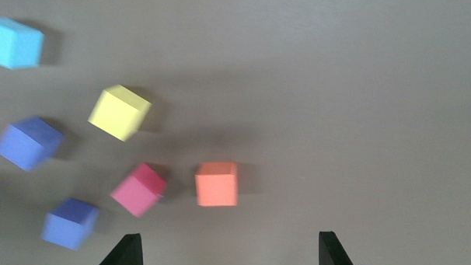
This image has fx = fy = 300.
- Along the approach vector, what's the offset from the TCP to the orange cube near (216,183)? Answer in a sentence.
- To be level with the orange cube near (216,183), the gripper must still advance 35.2 cm.
- Is the target, the orange cube near (216,183), left or right of where the fingers are? Answer in a sentence.
- In the photo, the orange cube near (216,183) is found to the left of the gripper.
